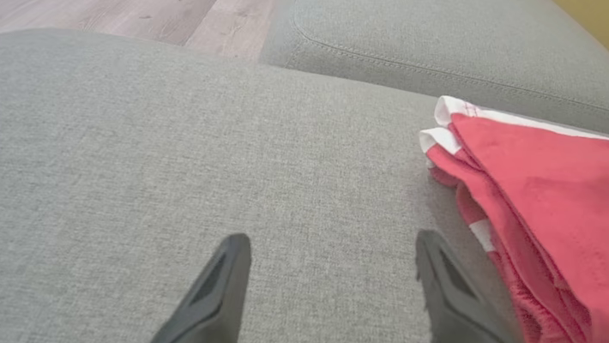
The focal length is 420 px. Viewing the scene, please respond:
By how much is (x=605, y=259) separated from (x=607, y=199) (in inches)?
1.65

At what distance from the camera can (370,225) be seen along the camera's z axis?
204 millimetres

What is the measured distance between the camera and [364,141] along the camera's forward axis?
0.269 meters

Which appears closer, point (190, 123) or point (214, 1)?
point (190, 123)

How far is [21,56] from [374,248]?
28.4 cm

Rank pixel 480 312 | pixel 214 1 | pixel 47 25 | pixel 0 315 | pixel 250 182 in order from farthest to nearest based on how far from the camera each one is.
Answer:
pixel 214 1
pixel 47 25
pixel 250 182
pixel 0 315
pixel 480 312

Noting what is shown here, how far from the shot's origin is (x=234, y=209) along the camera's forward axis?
0.659 feet

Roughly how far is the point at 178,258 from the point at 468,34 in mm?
505

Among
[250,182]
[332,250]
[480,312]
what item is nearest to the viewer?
[480,312]

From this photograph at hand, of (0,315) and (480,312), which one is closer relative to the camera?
(480,312)

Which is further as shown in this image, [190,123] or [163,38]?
[163,38]

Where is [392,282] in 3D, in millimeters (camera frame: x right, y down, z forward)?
(38, 49, 178)

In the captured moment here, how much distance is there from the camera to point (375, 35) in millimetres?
518

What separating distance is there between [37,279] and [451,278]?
15.4cm

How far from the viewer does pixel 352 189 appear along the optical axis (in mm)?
225

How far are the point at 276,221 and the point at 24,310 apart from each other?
0.103 m

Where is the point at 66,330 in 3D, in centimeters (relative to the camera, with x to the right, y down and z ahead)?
(-8.3, 5.6, 14.6)

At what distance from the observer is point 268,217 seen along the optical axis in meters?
0.200

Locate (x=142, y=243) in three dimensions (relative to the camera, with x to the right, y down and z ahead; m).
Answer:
(-0.068, 0.030, 0.179)

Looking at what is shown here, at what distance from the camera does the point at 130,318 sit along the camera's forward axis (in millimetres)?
152

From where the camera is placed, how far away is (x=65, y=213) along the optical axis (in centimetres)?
18.8

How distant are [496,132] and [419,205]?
0.174 ft

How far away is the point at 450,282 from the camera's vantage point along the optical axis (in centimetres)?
8.4
